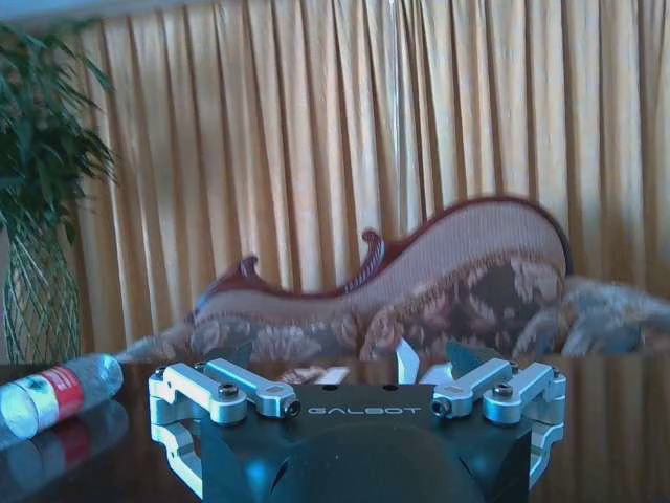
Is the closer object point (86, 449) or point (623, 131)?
point (86, 449)

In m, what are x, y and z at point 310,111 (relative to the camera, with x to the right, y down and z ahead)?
(-0.116, -0.808, 2.318)

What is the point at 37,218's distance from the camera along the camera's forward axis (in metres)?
1.884

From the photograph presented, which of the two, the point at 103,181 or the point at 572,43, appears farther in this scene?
the point at 103,181

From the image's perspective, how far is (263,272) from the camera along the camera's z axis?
243.8cm

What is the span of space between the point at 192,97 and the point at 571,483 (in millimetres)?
2588

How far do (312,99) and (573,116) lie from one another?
4.576 feet

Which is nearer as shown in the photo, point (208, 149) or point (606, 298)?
point (606, 298)

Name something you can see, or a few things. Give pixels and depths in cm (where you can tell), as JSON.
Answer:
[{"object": "paper wad", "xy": [408, 362]}, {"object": "bottle", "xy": [52, 393], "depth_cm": 46.6}]

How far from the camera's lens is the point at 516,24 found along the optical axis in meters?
2.144

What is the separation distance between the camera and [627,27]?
6.763 ft

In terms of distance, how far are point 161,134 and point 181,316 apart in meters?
1.127

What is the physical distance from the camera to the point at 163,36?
241.6 centimetres

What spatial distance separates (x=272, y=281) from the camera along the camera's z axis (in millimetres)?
2433

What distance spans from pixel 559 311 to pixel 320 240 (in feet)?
4.475

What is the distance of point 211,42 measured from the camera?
2376mm

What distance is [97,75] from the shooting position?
2.046 meters

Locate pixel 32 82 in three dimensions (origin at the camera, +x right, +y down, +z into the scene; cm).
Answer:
(-142.6, -82.3, 194.1)
